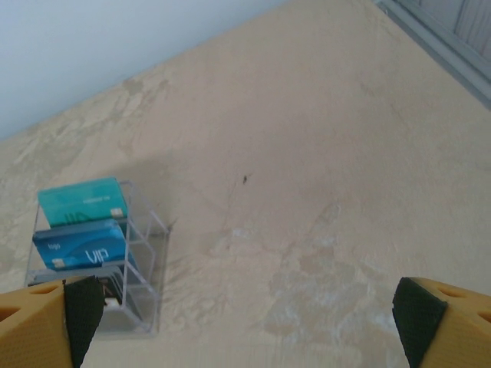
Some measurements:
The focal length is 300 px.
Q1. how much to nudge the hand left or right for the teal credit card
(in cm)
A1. Left: 13.1 cm.

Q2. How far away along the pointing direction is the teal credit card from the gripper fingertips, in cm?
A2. 15.5 cm.

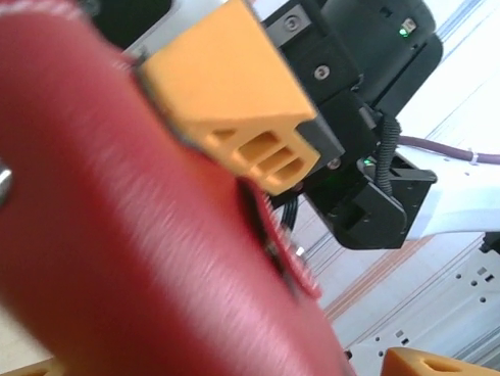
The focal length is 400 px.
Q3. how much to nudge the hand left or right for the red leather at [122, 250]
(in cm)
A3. Left: 1.4 cm.

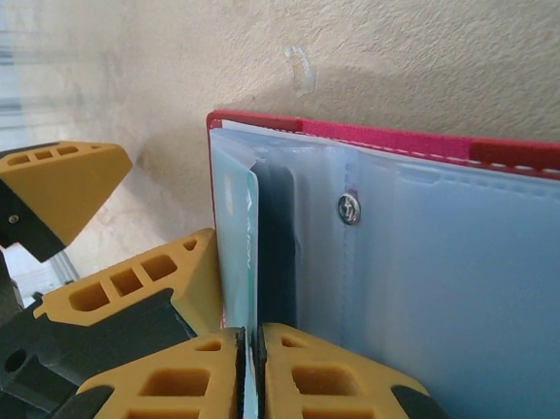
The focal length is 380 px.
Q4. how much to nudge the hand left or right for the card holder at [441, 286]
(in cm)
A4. Right: 3.6 cm.

